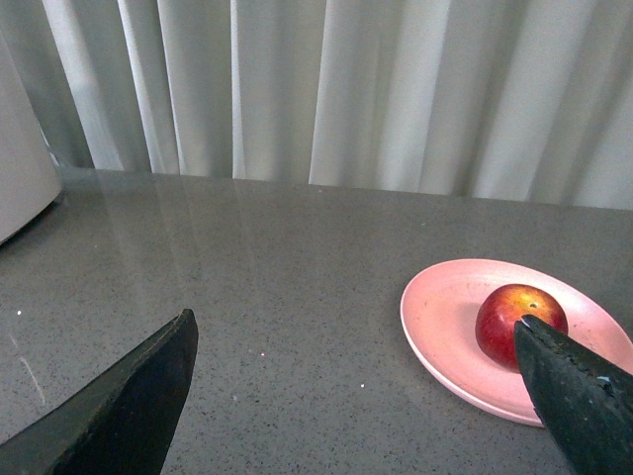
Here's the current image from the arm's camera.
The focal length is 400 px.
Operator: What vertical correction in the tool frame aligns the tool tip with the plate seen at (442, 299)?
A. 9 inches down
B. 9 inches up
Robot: A
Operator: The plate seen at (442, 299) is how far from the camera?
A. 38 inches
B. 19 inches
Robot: B
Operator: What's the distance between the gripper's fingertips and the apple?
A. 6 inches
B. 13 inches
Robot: B
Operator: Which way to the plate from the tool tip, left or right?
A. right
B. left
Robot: A
